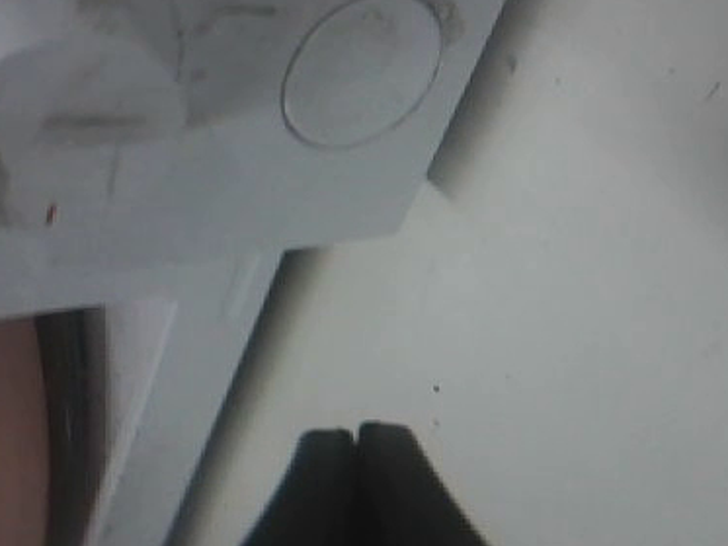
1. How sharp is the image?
Soft and somewhat blurry
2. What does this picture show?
A close-up of a pale grey, scuffed object with a circular outline on it, against a plain off-white surface, with dark gripper tips at the bottom edge.
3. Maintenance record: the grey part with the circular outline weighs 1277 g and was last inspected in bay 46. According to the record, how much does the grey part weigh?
1277 g
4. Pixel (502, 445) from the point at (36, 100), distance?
14.3cm
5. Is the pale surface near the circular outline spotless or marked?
Marked with smudges and scuffs
